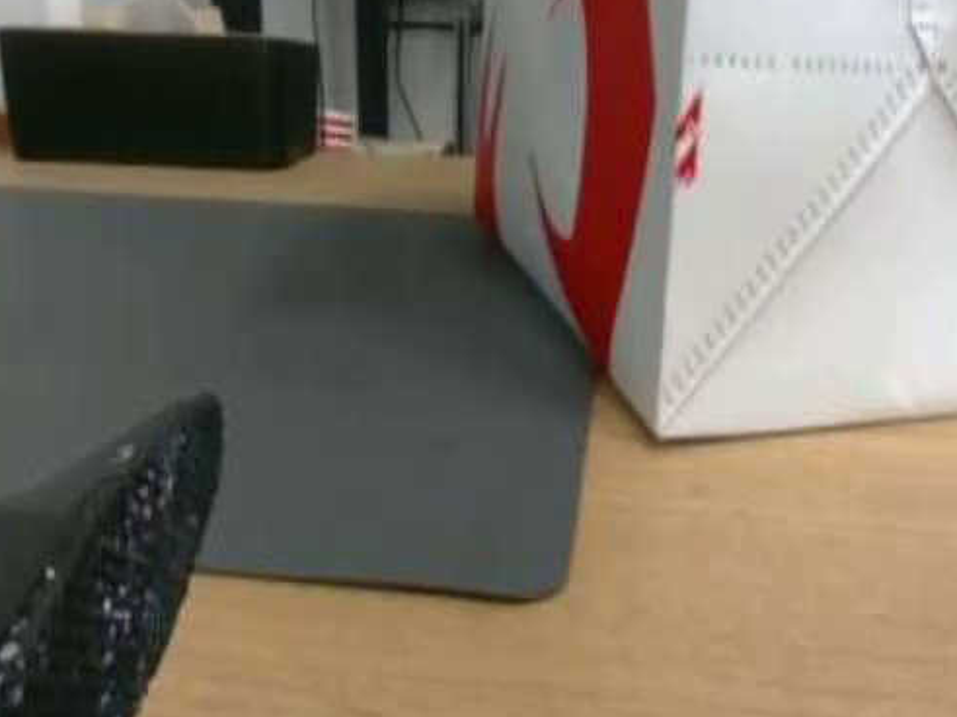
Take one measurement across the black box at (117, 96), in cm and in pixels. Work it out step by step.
Real span ~ 24.0 cm
Edge pixels: (6, 93), (316, 104)
Span in pixels = sqrt((316 - 6)**2 + (104 - 93)**2) = 310 px
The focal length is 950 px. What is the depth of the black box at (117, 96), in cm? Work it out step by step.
Distance = focal length * real span / span in pixels = 950 * 24.0 / 310 = 73.5 cm
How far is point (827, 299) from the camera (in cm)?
33.7
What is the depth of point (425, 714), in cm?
21.1
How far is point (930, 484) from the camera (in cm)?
31.7
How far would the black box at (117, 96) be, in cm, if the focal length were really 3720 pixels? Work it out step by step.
Distance = focal length * real span / span in pixels = 3720 * 24.0 / 310 = 288.0 cm
